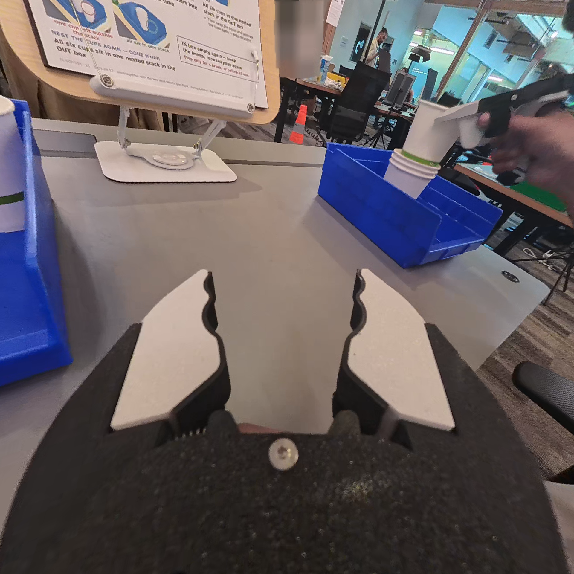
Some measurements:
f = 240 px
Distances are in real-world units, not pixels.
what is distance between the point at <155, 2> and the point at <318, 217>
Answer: 14.0 in
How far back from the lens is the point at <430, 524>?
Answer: 1.6 in
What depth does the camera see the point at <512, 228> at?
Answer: 118.3 in
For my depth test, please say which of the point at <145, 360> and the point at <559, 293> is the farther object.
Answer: the point at <559, 293>
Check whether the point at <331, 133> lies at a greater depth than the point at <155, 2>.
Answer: yes
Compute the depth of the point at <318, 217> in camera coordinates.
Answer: 18.3 in
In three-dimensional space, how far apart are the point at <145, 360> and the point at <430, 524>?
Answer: 3.0 in
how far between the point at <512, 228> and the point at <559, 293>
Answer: 47.6 in
